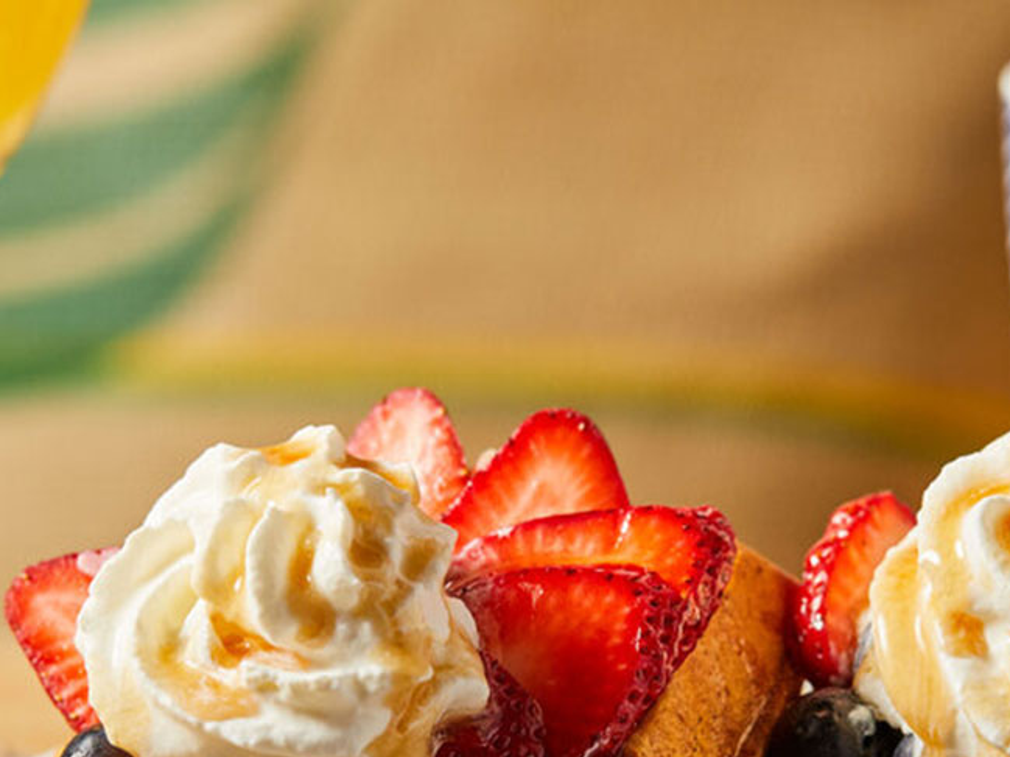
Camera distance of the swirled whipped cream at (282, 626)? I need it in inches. approximately 14.2 inches
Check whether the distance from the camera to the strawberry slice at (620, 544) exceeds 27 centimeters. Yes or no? yes
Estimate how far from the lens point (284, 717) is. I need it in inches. approximately 14.1 inches
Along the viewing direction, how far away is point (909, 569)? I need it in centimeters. approximately 39.0 centimeters
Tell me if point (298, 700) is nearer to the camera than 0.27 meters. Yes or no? no
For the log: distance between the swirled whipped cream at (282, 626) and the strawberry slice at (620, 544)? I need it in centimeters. approximately 4.9 centimeters
